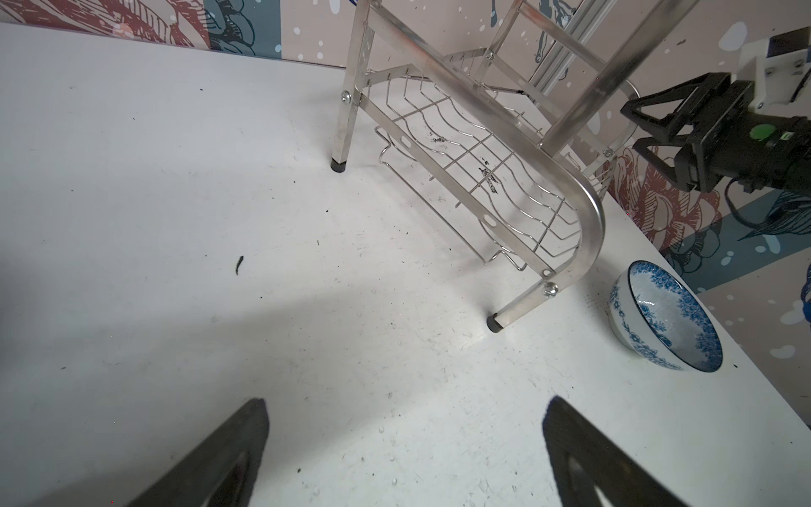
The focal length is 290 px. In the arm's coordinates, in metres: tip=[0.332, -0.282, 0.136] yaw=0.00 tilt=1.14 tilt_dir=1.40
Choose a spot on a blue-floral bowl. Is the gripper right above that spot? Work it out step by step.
Blue-floral bowl: at (660, 319)
Going straight down, the gripper lands at: (334, 445)
Gap right in the picture ~ 0.379 m
Gap up in the picture ~ 0.125 m
Picture right, in the arm's axes = (cos(yaw), sin(yaw)) = (cos(0.00), sin(0.00)) = (1.000, 0.000)
Picture up, in the arm's axes = (-sin(yaw), cos(yaw)) = (0.000, 1.000)
Move = gap right * picture right + gap up * picture up = 0.379 * (1.000, 0.000) + 0.125 * (0.000, 1.000) = (0.379, 0.125) m
Target = tip + move = (0.332, -0.282) + (0.379, 0.125) = (0.711, -0.157) m
Length of the move = sqrt(0.379**2 + 0.125**2) = 0.399 m
Lined up (within 0.02 m)? 0.399 >= 0.02, so no
